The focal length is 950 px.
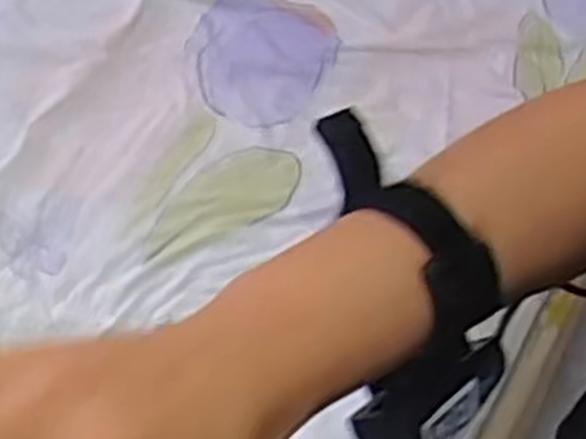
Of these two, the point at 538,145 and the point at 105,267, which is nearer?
the point at 538,145

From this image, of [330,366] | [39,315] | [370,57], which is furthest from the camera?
[370,57]

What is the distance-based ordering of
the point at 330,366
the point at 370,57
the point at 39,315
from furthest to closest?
the point at 370,57
the point at 39,315
the point at 330,366

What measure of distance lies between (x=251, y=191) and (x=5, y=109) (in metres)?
0.299

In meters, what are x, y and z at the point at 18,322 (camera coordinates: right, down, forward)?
(-0.264, 0.097, 0.965)

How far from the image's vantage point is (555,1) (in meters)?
1.132

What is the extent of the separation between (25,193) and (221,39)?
0.284 metres

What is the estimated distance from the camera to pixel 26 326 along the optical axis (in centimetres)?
96.5

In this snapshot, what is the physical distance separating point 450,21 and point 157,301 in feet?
1.576

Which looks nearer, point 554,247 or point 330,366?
point 330,366

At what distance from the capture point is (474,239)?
0.344 m

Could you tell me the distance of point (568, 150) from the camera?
354mm

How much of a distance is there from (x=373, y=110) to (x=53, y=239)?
35.9cm

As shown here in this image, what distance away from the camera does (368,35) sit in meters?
1.115

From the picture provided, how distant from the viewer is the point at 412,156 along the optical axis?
1013 mm

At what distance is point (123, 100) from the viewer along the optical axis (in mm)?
1088

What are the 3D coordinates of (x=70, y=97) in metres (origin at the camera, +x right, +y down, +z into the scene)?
(-0.250, -0.140, 1.089)

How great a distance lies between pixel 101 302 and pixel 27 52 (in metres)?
0.331

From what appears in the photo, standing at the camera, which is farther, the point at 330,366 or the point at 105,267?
the point at 105,267

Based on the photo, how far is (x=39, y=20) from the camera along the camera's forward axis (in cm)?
114.9

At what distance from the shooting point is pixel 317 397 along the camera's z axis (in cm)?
30.3

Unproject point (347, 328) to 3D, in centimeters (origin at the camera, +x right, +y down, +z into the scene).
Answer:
(1.8, 3.5, 31.0)

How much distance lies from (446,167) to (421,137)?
0.650 meters
